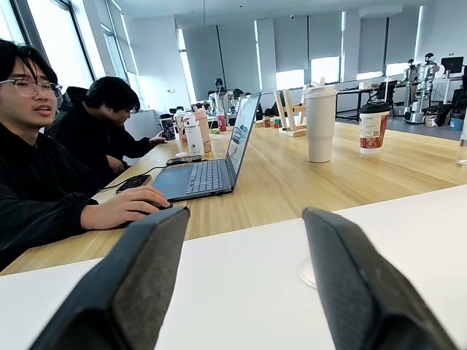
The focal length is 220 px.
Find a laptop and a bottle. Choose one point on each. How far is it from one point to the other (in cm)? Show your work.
Laptop: pixel (208, 178), depth ≈ 61.3 cm
Bottle: pixel (190, 123), depth ≈ 87.0 cm
Gap in the image plane ≈ 25.2 cm
Depth gap = 87.0 − 61.3 = 25.7 cm
Total distance = √(gap in the image plane² + depth gap²) = √(25.2² + 25.7²) = 36.0 cm
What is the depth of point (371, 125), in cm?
60.6
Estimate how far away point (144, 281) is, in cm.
6.3
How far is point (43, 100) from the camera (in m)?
0.687
